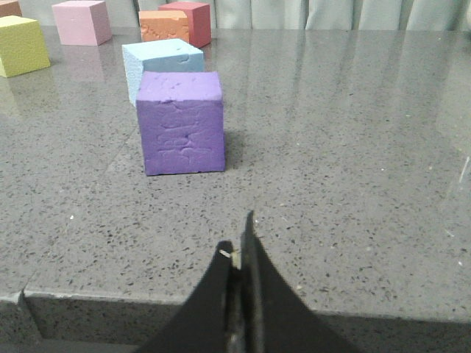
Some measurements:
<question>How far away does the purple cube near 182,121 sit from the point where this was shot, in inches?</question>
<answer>9.8</answer>
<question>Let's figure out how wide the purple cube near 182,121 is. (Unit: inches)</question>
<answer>2.3</answer>
